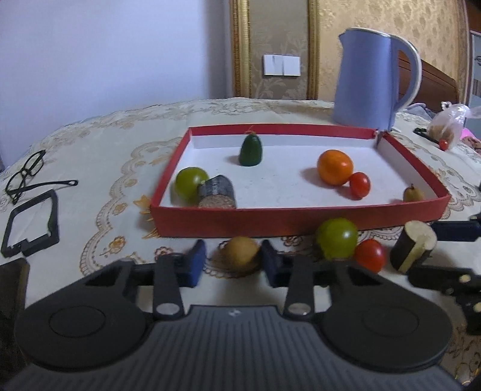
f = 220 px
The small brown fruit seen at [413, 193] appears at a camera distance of 18.6cm.
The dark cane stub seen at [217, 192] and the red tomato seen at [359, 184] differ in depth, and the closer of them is the dark cane stub.
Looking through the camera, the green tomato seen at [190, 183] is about 20.7cm away.
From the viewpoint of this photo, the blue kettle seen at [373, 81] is 35.2cm away.
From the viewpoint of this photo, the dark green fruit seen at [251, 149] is 26.9cm away.
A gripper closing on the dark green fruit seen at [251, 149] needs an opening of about 2.8cm.
